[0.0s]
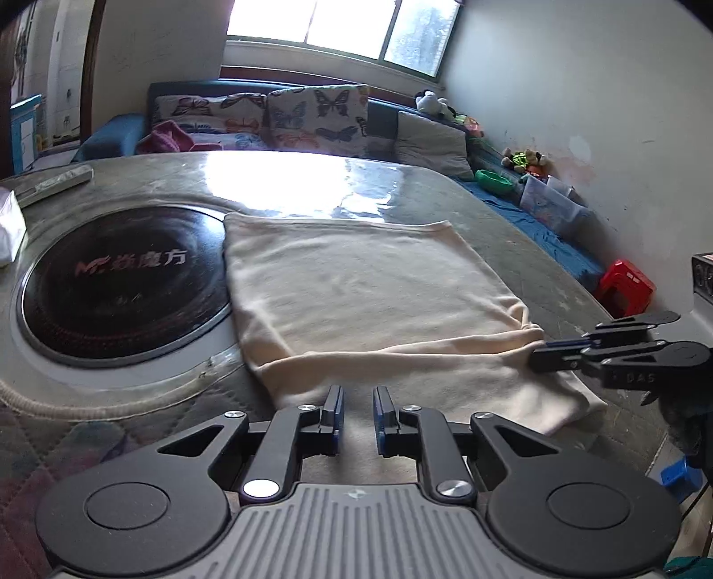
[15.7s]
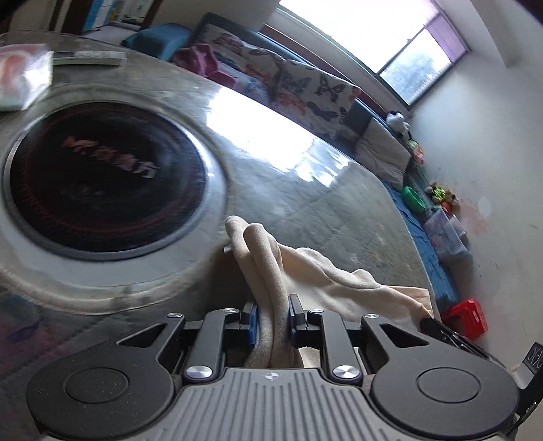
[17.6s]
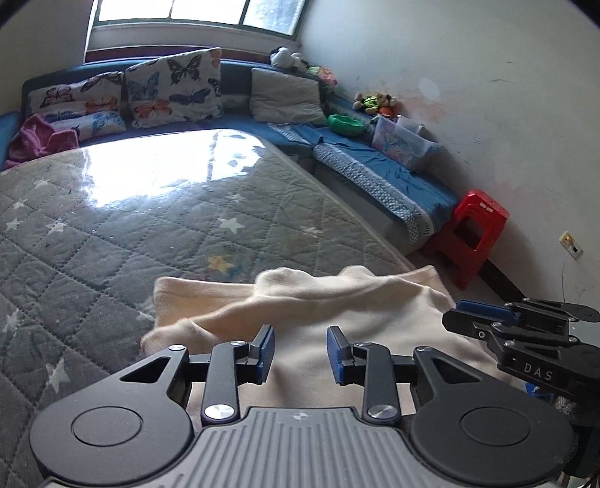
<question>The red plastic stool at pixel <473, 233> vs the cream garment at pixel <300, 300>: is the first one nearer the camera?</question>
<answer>No</answer>
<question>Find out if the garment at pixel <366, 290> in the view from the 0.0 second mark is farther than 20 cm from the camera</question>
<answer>Yes</answer>
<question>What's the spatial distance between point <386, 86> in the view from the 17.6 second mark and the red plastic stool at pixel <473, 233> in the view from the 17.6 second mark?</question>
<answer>Roughly 134.8 cm in a straight line.</answer>
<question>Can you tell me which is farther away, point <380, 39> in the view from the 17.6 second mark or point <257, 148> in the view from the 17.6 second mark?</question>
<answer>Point <380, 39> in the view from the 17.6 second mark.</answer>
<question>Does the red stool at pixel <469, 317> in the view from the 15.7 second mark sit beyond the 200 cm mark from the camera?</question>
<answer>No</answer>
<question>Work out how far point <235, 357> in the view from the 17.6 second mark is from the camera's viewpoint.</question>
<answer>Somewhere near 9.6 cm.</answer>
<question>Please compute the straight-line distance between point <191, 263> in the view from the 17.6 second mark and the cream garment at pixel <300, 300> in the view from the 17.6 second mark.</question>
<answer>Looks like 10.5 cm.</answer>
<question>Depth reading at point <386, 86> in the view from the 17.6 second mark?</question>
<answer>It's about 183.6 cm away.</answer>
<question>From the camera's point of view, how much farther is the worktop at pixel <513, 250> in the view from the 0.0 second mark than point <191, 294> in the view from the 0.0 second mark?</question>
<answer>Approximately 24.0 cm.</answer>
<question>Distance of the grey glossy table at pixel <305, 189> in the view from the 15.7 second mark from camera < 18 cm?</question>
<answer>No</answer>
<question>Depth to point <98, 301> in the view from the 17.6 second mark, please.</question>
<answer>It's roughly 17.0 cm from the lens.</answer>
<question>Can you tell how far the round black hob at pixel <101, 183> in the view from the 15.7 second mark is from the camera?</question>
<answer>Its depth is about 19.1 cm.</answer>
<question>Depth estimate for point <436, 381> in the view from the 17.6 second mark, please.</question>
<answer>Around 6.9 cm.</answer>
